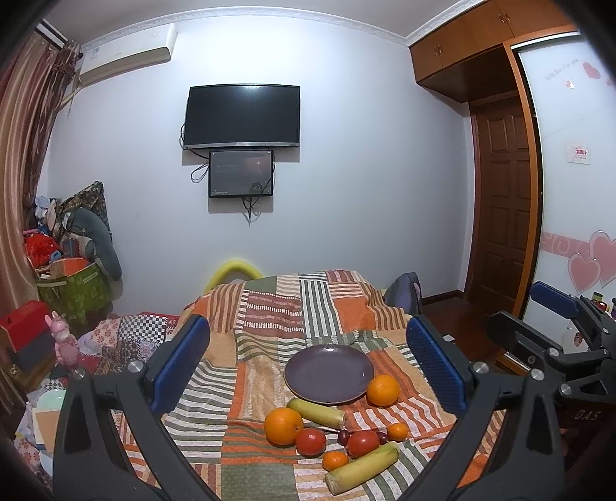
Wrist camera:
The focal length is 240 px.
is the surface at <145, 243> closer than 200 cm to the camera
Yes.
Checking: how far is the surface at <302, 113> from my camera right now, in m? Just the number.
1.391
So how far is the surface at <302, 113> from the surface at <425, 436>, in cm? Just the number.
166.6
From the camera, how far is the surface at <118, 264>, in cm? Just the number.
118.5
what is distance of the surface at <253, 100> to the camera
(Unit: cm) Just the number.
122.7
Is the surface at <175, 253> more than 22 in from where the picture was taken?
Yes.
